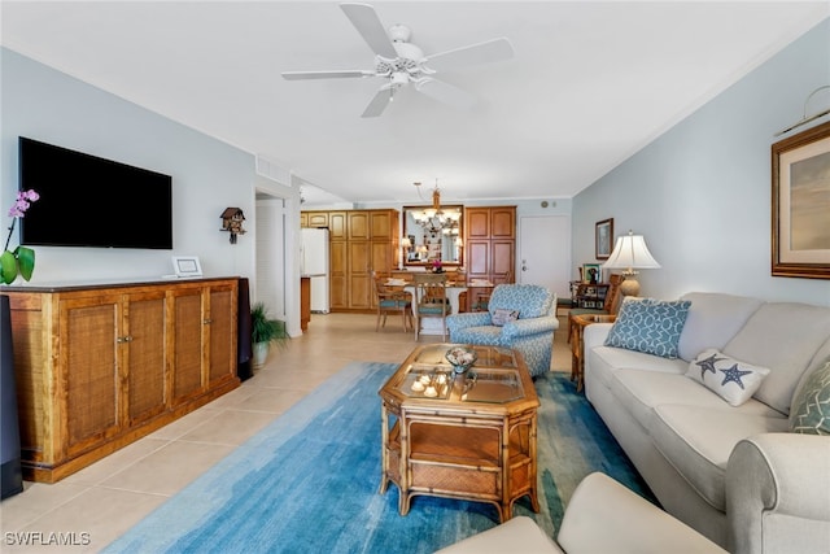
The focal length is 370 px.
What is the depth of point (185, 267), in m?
3.285
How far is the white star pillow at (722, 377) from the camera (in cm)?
180.4
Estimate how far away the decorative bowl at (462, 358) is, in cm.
226.0
